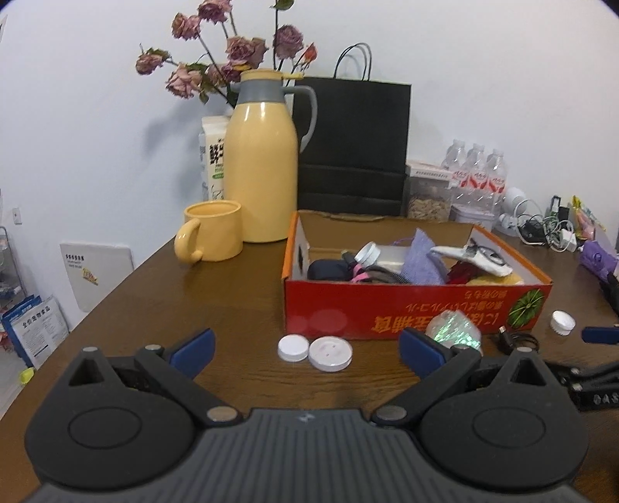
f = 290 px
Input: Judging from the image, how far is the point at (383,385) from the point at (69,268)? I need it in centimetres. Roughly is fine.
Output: Just about 127 cm.
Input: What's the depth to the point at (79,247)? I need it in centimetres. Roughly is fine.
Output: It's about 86 cm away.
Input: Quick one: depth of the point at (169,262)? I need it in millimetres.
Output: I'd say 433 mm.
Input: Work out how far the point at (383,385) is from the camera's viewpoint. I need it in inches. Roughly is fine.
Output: About 9 in.
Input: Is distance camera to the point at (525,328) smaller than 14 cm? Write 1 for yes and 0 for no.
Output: 0
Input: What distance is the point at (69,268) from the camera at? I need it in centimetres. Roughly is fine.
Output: It's about 91 cm away.
